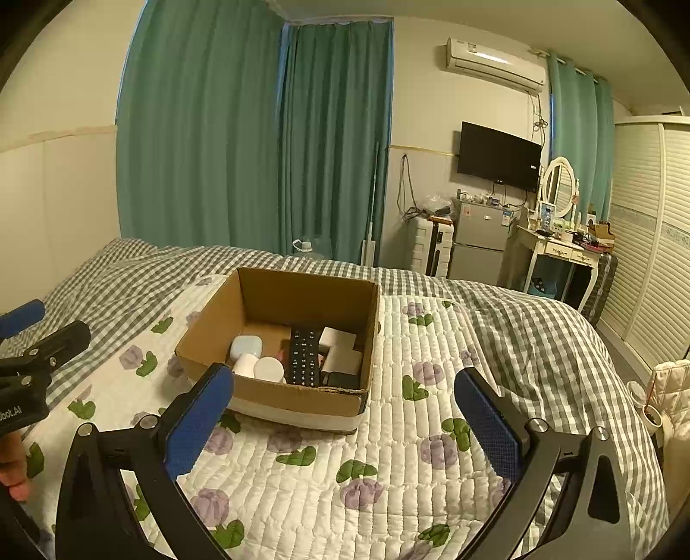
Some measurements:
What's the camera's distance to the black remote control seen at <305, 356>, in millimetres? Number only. 356
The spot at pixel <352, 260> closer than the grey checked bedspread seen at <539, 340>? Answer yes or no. no
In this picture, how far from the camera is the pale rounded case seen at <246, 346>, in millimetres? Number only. 372
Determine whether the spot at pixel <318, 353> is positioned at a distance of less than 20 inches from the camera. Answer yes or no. yes
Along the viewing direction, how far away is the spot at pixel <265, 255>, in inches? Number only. 26.4
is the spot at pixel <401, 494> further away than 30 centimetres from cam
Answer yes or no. no
